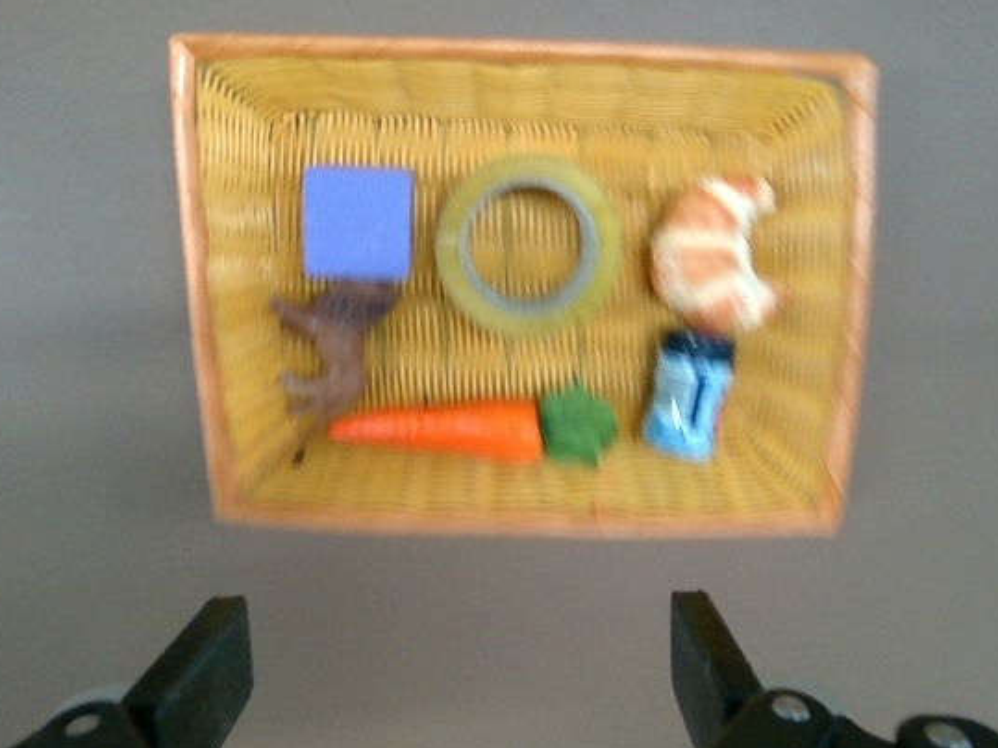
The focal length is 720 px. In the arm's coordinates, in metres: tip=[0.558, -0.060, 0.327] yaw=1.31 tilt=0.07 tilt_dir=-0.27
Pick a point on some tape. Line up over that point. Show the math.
Tape: pixel (502, 313)
Spot straight below the gripper: (489, 343)
Error right in the picture ≈ 0.009 m
Error up in the picture ≈ 0.023 m
Picture right, in the arm's axes = (cos(yaw), sin(yaw)) = (cos(1.31), sin(1.31)) = (0.258, 0.966)
Picture up, in the arm's axes = (-sin(yaw), cos(yaw)) = (-0.966, 0.258)
Move = error right × picture right + error up × picture up = 0.009 × (0.258, 0.966) + 0.023 × (-0.966, 0.258) = (-0.020, 0.015) m
Goal = tip + move = (0.558, -0.060) + (-0.020, 0.015) = (0.538, -0.045) m
Distance to move = √((-0.020)² + 0.015²) = 0.025 m
Lined up before the move (within 0.02 m)? 0.025 ≥ 0.02, so no
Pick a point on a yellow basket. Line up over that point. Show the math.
Yellow basket: pixel (650, 117)
Spot straight below the gripper: (489, 343)
Error right in the picture ≈ 0.103 m
Error up in the picture ≈ 0.145 m
Picture right, in the arm's axes = (cos(yaw), sin(yaw)) = (cos(1.31), sin(1.31)) = (0.258, 0.966)
Picture up, in the arm's axes = (-sin(yaw), cos(yaw)) = (-0.966, 0.258)
Move = error right × picture right + error up × picture up = 0.103 × (0.258, 0.966) + 0.145 × (-0.966, 0.258) = (-0.113, 0.137) m
Goal = tip + move = (0.558, -0.060) + (-0.113, 0.137) = (0.445, 0.077) m
Distance to move = √((-0.113)² + 0.137²) = 0.178 m
Lined up before the move (within 0.02 m)? 0.178 ≥ 0.02, so no
